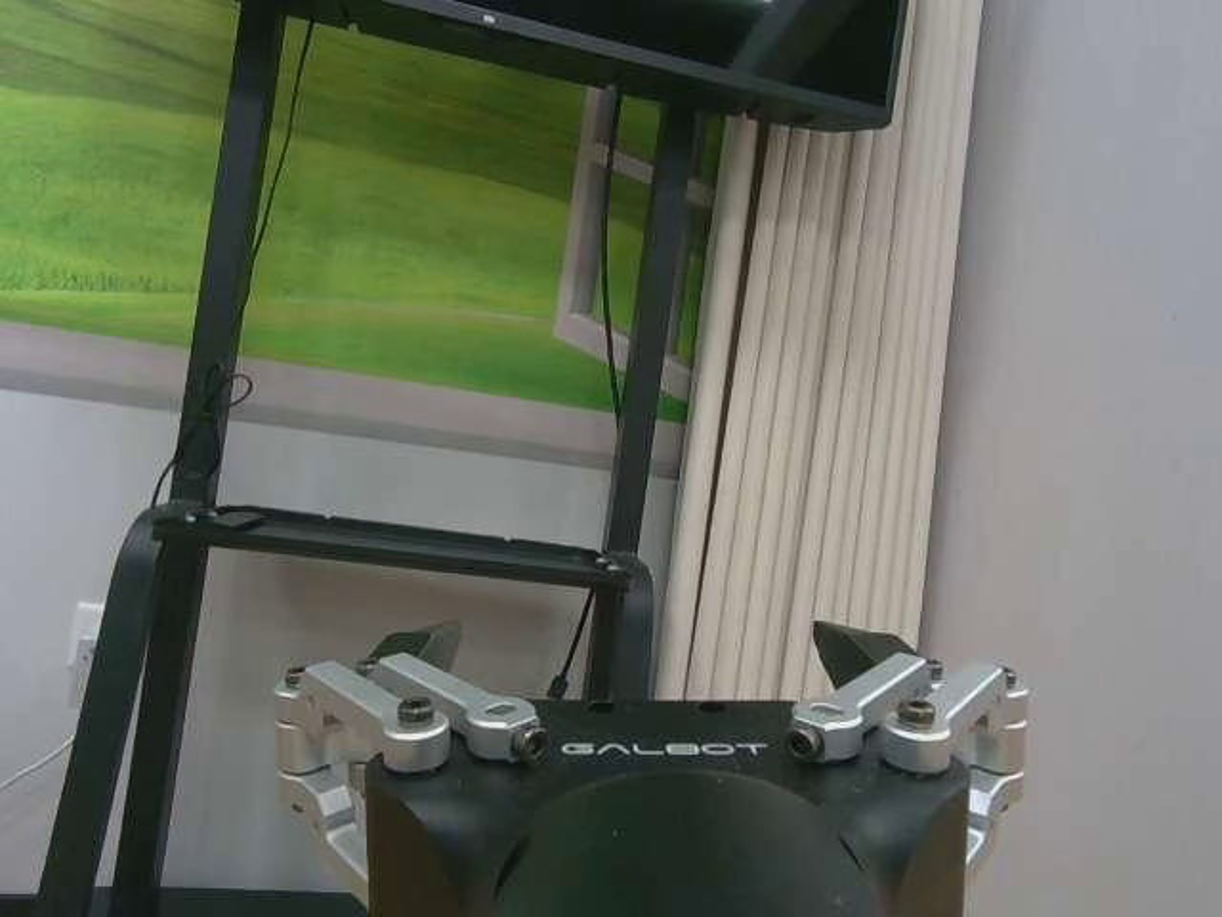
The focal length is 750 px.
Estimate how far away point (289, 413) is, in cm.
100.2
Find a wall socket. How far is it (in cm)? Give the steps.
Position in the image: (79, 640)
Edges: (70, 705), (90, 602)
Span in the image = sqrt((90 - 70)^2 + (705 - 602)^2) = 105 px
Actual span: about 13.3 cm
Depth = focal length * actual span / span in the image = 750 * 13.3 / 105 = 95.0 cm
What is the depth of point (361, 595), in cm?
103.1
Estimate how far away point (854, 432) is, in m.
1.039
